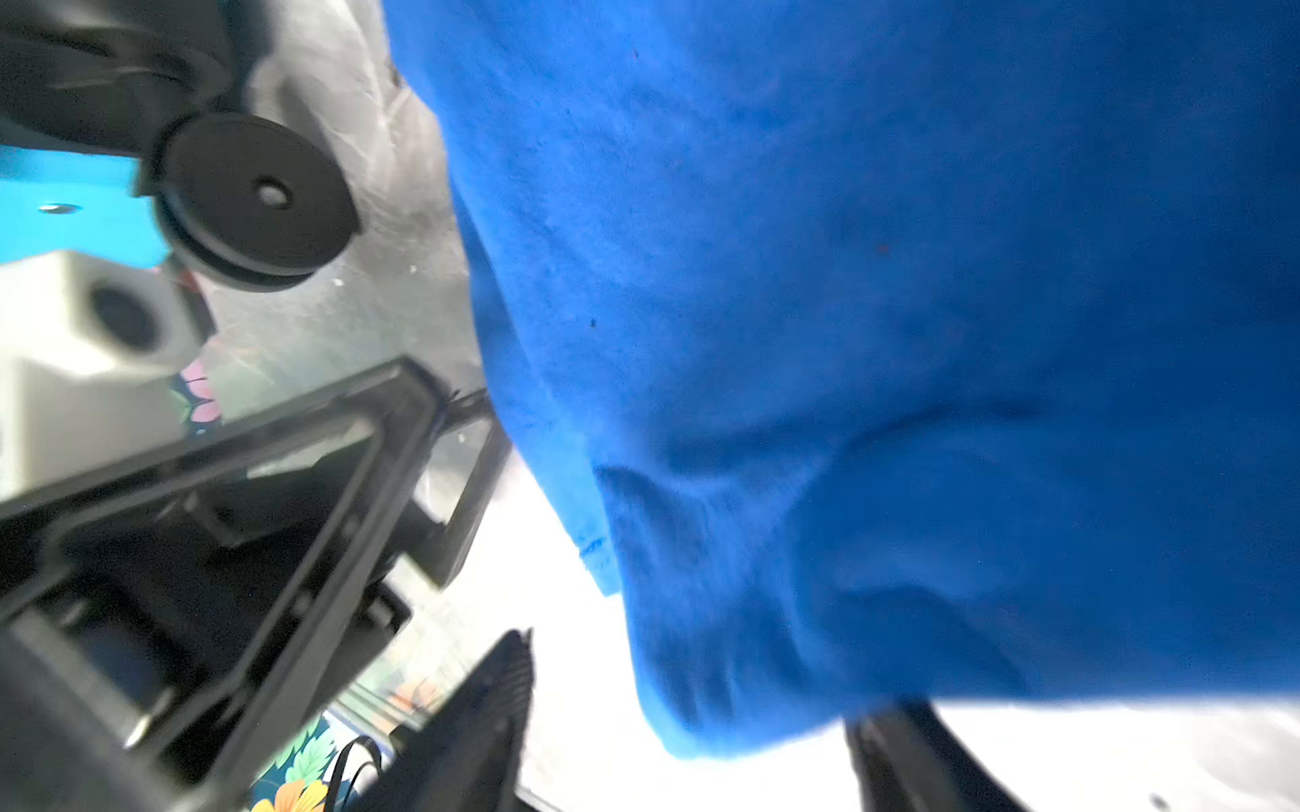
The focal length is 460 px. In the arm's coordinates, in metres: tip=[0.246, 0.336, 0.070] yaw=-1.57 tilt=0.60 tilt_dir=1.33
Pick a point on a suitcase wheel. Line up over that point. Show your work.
Suitcase wheel: at (256, 197)
Where the gripper would land: (776, 516)
Offset right in the image ~ -0.207 m
Offset up in the image ~ 0.088 m
Image right, in the arm's axes = (cos(yaw), sin(yaw)) = (cos(-1.57), sin(-1.57)) = (0.001, -1.000)
Image up, in the arm's axes = (-sin(yaw), cos(yaw)) = (1.000, 0.001)
Move = offset right * image right + offset up * image up = -0.207 * (0.001, -1.000) + 0.088 * (1.000, 0.001) = (0.088, 0.207) m
Target = tip + move = (0.246, 0.336) + (0.088, 0.207) = (0.334, 0.543) m
Length of the move = sqrt(0.088**2 + 0.207**2) = 0.225 m
Lined up before moving (within 0.02 m)? 0.225 >= 0.02, so no
